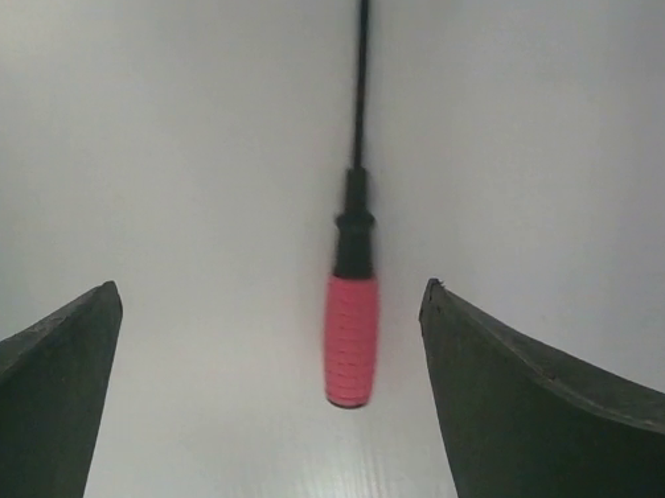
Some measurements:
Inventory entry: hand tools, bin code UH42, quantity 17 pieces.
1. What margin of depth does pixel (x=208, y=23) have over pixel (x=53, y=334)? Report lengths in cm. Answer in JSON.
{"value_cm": 11.5}
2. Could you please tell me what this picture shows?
A tool with a ribbed pinkish-red handle and a thin black shaft lies on a pale surface, with two dark gripper fingers at the lower corners.
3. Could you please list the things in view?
A screwdriver-like tool, two dark gripper fingers and a pale surface are in view.
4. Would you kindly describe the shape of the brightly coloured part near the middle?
It is a long, rounded cylinder with ridges along it.
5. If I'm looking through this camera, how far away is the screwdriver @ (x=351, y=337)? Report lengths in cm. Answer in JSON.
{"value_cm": 23.5}
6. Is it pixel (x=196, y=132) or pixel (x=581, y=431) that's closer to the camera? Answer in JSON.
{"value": "pixel (x=581, y=431)"}
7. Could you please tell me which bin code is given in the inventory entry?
Bin code UH42
